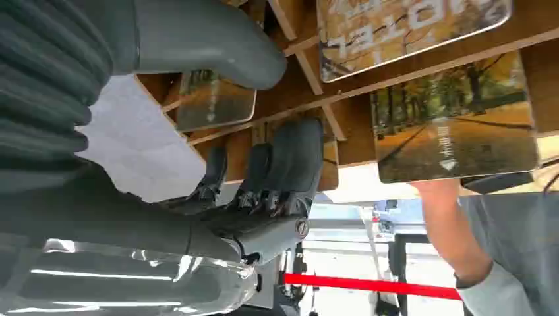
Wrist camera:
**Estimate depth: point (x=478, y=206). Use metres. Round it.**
0.68 m.

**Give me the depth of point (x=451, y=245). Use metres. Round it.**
0.50 m.

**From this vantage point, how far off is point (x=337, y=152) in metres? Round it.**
0.15 m.

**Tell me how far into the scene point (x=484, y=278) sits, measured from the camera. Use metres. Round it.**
0.52 m.

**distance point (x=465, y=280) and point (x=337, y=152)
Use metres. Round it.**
0.54 m.

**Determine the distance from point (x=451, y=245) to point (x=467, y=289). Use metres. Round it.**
0.11 m.

